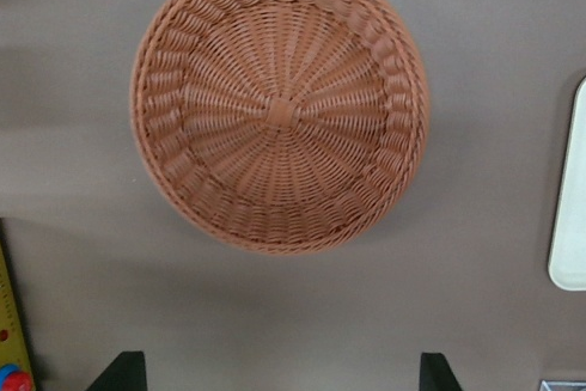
Are my fingertips within 0.9 metres of the reddish-brown wicker basket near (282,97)?
A: No B: Yes
B

